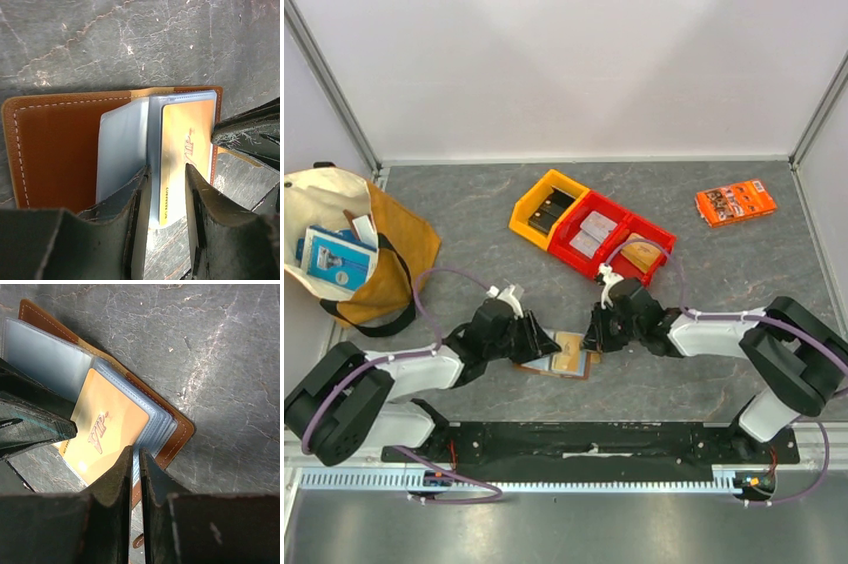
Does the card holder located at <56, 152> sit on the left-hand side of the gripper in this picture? Yes.
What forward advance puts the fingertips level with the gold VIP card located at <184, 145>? 1.8 centimeters.
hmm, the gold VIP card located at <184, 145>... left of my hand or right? Right.
